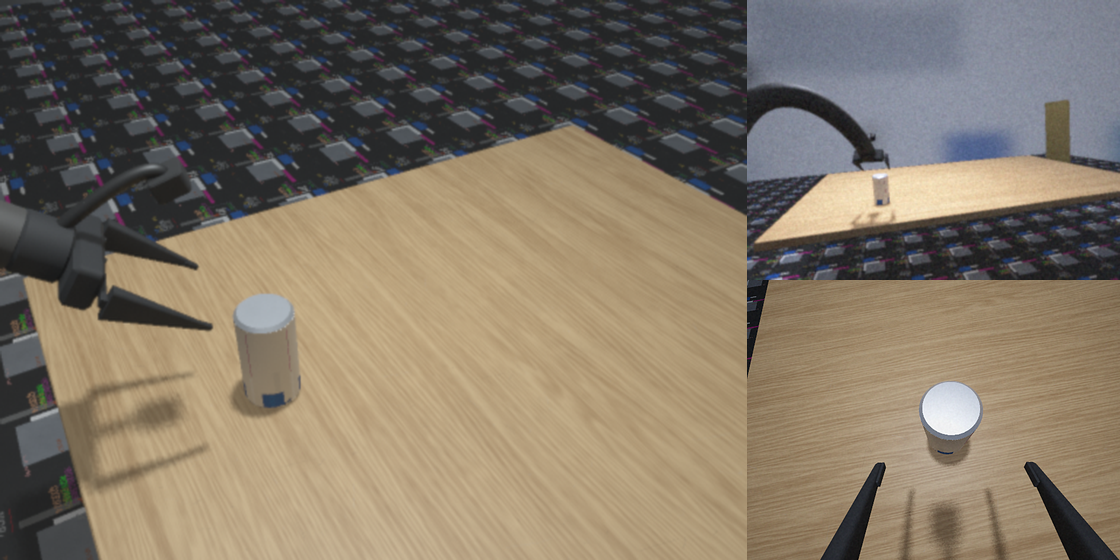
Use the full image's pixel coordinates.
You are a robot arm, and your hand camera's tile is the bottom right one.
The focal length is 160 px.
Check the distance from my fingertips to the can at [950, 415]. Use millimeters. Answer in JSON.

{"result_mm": 59}

